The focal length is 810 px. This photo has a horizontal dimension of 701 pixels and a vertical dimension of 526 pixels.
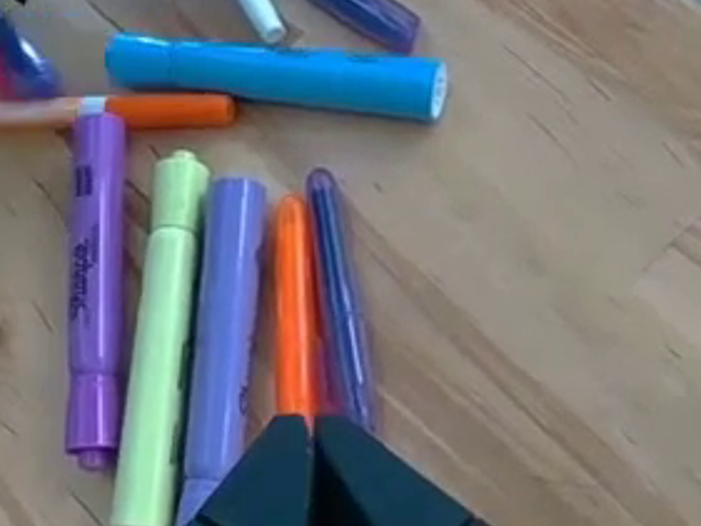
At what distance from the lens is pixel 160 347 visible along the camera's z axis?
0.780 feet

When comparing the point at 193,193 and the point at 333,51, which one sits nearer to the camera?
the point at 193,193

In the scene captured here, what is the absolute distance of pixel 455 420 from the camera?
22.9 cm

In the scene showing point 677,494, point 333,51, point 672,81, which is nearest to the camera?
point 677,494

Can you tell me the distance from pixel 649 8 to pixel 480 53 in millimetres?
50

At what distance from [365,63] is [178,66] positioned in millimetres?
66

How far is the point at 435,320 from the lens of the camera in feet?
0.790

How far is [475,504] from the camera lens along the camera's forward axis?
0.220 meters

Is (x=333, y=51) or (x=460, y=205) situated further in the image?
(x=333, y=51)

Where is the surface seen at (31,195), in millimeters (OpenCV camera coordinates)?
(-117, -25, 286)

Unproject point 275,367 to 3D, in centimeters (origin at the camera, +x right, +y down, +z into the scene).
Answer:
(-2.3, 3.1, 23.7)

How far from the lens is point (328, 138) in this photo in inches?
10.61

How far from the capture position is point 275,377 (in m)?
0.236

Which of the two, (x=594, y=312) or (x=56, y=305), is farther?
(x=56, y=305)

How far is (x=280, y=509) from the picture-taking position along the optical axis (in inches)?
2.92

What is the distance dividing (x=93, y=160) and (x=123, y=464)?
0.103 m

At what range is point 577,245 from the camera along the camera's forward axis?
9.48 inches

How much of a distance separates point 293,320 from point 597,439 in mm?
88

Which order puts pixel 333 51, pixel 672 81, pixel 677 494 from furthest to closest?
pixel 333 51, pixel 672 81, pixel 677 494

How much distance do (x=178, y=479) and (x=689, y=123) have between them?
17.8cm

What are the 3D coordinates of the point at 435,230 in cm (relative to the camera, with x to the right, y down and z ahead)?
(2.4, -0.9, 25.1)

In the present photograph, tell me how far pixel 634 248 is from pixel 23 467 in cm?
19.6

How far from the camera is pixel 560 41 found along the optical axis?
26.5cm
